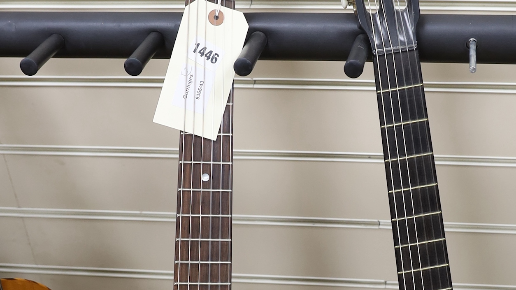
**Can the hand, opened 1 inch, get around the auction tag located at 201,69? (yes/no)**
No.

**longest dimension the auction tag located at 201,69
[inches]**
4.4

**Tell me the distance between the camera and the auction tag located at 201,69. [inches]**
38.1

